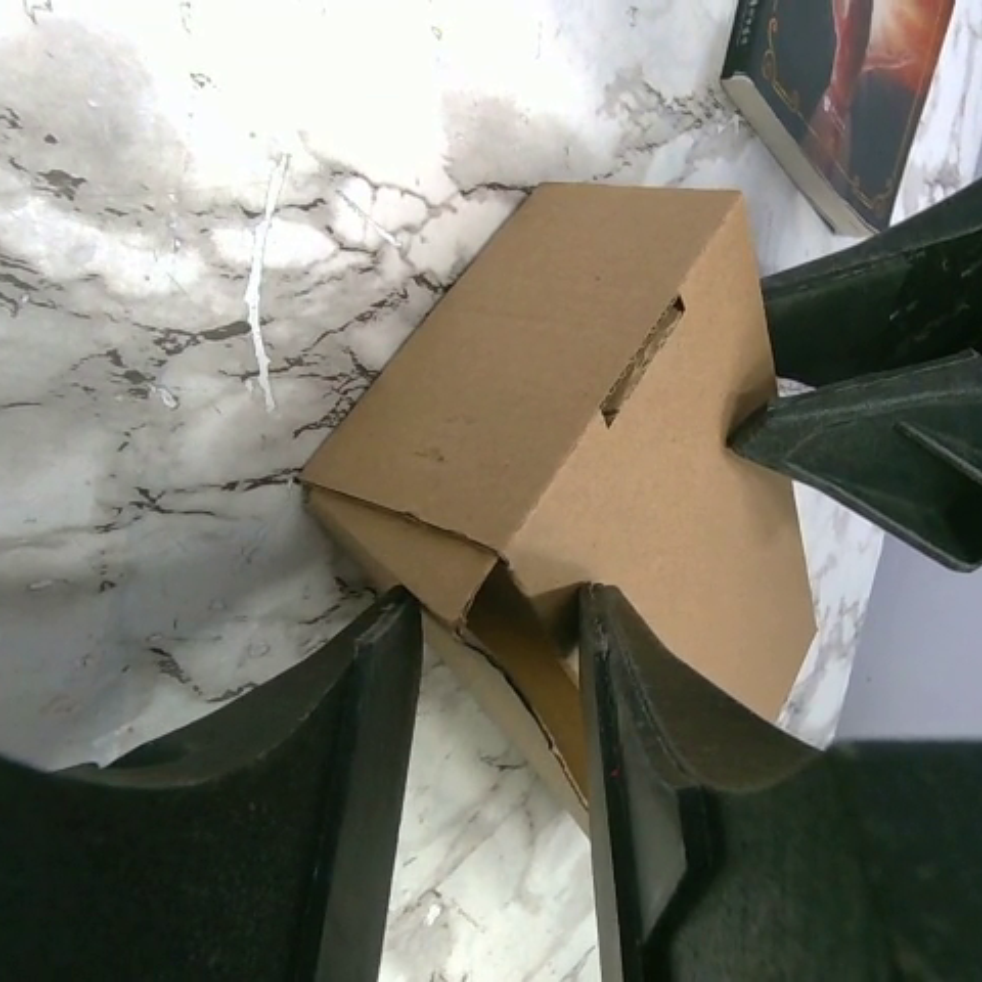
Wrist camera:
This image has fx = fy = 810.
> From the camera's view, which side of the dark book, right or left, is farther from the gripper?
right
> If the dark book were dragged vertically to the bottom of the photo, would the bottom-right quarter contain it?
yes
